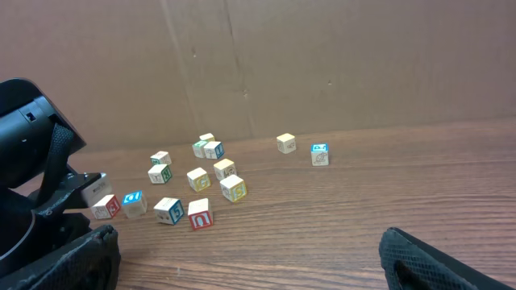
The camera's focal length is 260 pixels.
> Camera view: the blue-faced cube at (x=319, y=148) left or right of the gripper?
right
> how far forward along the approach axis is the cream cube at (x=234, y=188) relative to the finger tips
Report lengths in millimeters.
285 mm
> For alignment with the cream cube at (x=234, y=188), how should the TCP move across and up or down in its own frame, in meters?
left: 0.037 m; down: 0.170 m
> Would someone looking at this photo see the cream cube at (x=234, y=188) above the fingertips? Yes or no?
yes
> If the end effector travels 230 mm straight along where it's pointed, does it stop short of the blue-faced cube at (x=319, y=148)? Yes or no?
yes
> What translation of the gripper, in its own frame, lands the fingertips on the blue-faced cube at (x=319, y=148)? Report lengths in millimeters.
right: 115 mm; down: 136 mm; forward: 362 mm
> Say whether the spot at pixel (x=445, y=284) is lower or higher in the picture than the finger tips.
lower
